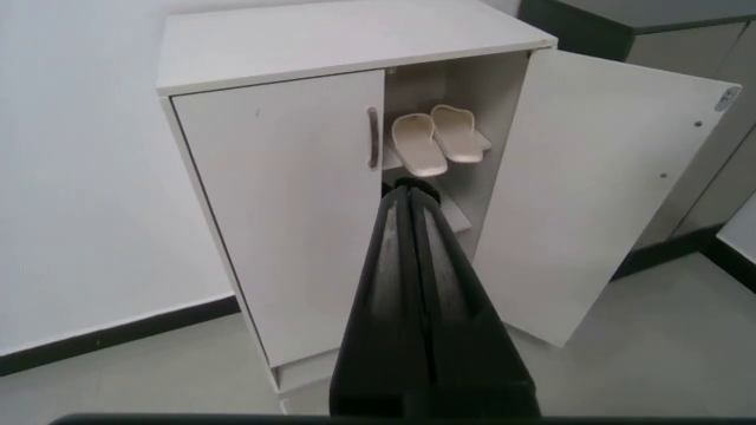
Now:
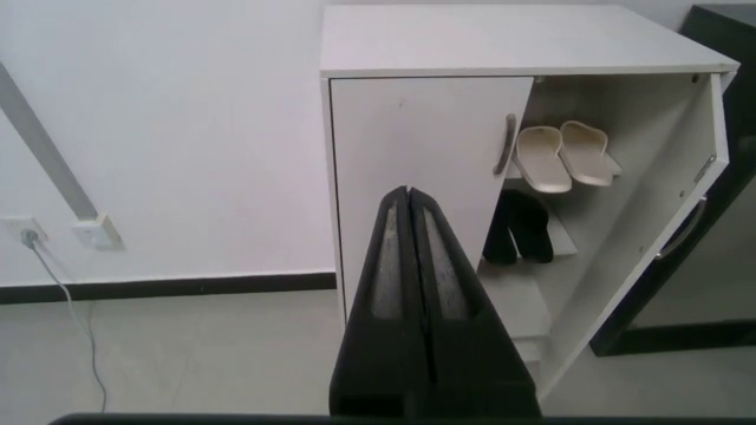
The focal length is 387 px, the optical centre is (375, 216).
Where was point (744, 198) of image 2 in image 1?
hidden
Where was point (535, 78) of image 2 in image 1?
[386, 70]
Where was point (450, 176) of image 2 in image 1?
[327, 177]
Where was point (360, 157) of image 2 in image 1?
[227, 173]
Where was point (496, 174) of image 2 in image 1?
[372, 167]
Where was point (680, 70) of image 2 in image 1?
[512, 48]
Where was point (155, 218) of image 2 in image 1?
[18, 277]
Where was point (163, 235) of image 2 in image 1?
[34, 294]
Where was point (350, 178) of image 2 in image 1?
[221, 197]
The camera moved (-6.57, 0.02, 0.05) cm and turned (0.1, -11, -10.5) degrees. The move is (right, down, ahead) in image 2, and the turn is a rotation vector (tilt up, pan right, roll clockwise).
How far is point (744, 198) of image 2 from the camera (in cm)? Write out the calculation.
In image 1: hidden, so can't triangulate
Estimated depth ≈ 72.2 cm
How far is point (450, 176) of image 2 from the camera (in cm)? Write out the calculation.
In image 1: (327, 177)
Lens distortion: small
With the camera's turn undone = (327, 177) rotated by (-0.1, 11, 10.5) degrees = (409, 177)
Shift in x = 409 - 450 = -41 px
Pixels from centre = 409 - 375 = 34 px
Depth = (focal length × move right - pixels from centre × move ahead) / shift = (387 × (-6.57) - 34 × 0.05) / (-41) = (-2542.59 - 1.7) / (-41) = -2544.29 / (-41) = 62.1 cm
